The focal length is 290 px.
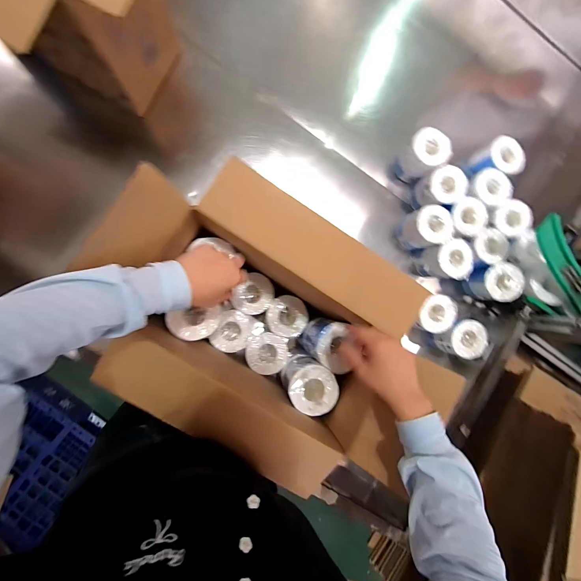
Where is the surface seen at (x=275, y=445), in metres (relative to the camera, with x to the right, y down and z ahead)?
(-0.023, 0.243, 0.457)

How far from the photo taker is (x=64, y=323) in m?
0.269

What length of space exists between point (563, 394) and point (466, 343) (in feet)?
0.704

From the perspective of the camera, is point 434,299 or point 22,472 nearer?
point 434,299

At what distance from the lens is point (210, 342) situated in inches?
24.81

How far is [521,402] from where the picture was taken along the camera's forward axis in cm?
62.5

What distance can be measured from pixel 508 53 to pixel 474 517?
134.4 centimetres

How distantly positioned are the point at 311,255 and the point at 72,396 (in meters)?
1.354

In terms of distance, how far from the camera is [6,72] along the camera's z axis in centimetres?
68.1

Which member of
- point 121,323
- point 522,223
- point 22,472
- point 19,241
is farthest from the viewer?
point 22,472

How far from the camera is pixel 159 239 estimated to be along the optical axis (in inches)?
16.08

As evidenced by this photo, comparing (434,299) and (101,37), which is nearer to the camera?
(101,37)

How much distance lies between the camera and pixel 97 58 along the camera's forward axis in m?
0.540

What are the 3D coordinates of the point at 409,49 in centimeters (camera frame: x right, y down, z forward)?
(41.0, -82.9, 98.7)

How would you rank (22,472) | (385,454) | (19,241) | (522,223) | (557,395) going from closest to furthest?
(385,454)
(557,395)
(522,223)
(19,241)
(22,472)

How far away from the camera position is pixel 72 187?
2.980ft

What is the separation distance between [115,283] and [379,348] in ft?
1.101

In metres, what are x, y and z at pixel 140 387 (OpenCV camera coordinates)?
(-0.221, 0.143, 0.426)

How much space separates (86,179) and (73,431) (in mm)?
981

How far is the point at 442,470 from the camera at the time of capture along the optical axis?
33.9cm

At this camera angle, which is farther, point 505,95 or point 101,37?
point 505,95

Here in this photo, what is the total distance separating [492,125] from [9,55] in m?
1.695

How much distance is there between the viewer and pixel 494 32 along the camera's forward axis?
95.6cm
